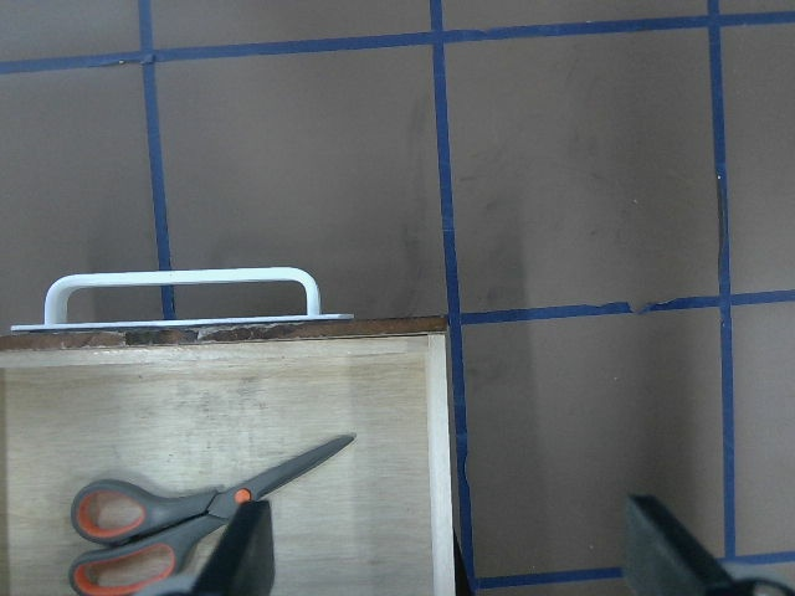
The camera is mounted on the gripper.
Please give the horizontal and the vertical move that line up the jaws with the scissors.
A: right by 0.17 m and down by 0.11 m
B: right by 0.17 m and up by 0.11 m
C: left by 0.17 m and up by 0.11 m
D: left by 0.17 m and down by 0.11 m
D: left by 0.17 m and down by 0.11 m
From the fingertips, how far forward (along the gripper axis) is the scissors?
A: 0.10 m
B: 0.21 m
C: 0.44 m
B: 0.21 m
